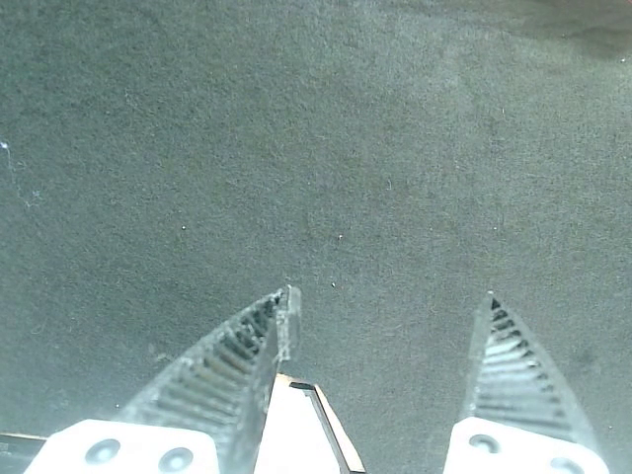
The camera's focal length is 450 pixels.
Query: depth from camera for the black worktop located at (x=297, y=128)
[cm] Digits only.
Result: 23.7
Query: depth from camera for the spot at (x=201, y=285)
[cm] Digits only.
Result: 24.5
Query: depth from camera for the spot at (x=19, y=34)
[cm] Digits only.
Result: 22.4
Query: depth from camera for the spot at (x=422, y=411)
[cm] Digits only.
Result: 26.2
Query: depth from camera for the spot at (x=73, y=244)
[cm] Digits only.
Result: 23.8
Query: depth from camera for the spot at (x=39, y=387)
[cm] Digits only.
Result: 24.6
